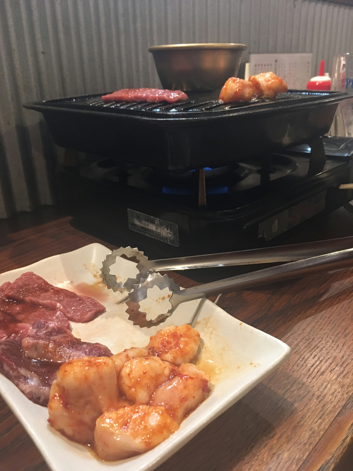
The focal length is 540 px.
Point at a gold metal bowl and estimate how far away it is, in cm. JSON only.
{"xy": [196, 65], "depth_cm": 66.3}
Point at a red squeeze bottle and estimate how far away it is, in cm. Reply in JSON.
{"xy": [320, 80], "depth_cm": 106.5}
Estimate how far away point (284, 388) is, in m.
0.425
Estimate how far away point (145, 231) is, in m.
0.581
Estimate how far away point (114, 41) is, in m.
0.808
